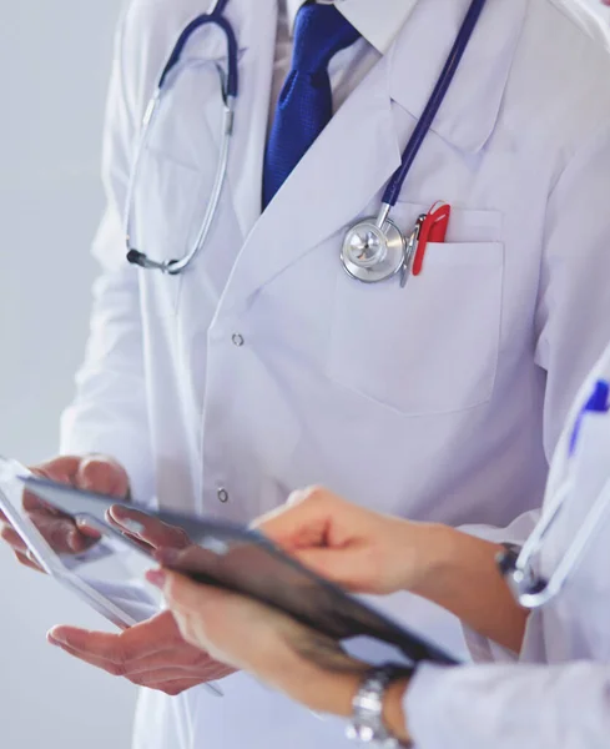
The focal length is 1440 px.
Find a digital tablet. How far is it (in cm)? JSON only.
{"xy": [252, 573], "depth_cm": 72.3}
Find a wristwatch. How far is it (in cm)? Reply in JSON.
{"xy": [373, 708], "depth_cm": 76.2}
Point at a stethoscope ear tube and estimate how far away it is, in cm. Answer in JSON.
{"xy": [225, 142], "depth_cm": 101.3}
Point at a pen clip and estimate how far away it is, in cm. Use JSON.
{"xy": [432, 232], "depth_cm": 95.6}
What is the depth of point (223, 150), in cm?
101.5
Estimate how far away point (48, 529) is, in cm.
89.6
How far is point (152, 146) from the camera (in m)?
1.06
